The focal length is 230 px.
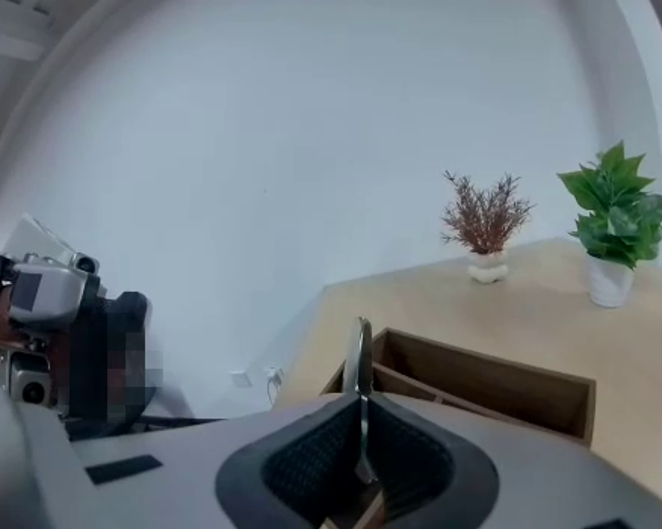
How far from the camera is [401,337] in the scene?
218 mm

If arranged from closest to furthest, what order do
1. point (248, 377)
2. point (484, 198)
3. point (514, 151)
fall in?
point (484, 198) < point (514, 151) < point (248, 377)

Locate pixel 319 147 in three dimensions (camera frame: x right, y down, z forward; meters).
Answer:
(-0.047, -0.399, 0.746)

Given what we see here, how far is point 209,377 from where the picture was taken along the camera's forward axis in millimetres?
1045

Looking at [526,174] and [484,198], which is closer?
[484,198]

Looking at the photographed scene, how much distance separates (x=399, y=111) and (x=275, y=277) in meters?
0.74

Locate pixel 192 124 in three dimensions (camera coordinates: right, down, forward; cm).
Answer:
(-54.9, -53.9, 77.3)

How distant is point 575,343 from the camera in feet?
0.70

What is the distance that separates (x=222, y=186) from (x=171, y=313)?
2.087ft

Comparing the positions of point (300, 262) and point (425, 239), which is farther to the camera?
point (300, 262)

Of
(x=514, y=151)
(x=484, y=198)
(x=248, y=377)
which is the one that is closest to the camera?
(x=484, y=198)

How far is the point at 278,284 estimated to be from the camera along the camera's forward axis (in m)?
0.88

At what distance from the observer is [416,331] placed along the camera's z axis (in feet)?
1.34

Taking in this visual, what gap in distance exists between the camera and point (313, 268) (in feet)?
2.78

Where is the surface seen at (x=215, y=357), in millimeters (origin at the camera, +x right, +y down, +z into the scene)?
(-560, 429, 1005)

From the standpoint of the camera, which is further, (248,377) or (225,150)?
(248,377)

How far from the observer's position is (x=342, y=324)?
1.749ft

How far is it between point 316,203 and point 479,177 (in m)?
0.60

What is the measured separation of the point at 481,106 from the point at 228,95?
3.027 feet

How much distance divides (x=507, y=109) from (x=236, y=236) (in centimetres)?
113.5

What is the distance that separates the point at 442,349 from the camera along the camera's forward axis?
0.18m

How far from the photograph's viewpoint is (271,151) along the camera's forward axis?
0.77 metres

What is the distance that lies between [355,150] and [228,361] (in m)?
1.04
